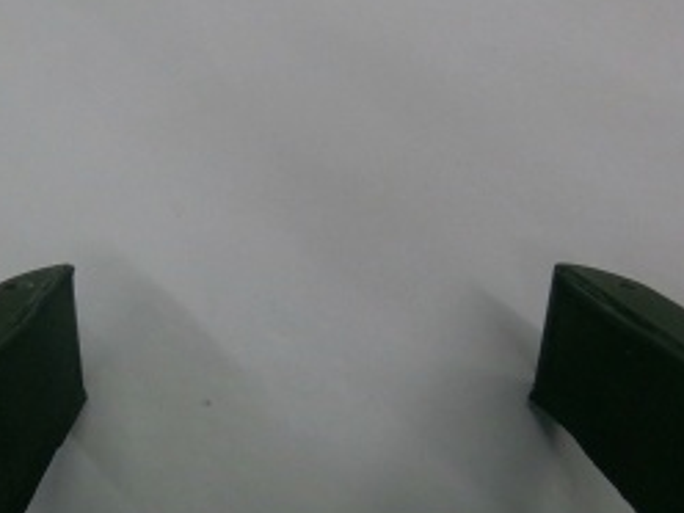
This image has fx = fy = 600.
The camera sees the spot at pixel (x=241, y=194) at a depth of five inches.
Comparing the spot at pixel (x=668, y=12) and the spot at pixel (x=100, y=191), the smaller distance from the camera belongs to the spot at pixel (x=100, y=191).
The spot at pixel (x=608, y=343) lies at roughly three inches from the camera.
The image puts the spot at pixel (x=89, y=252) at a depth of four inches.
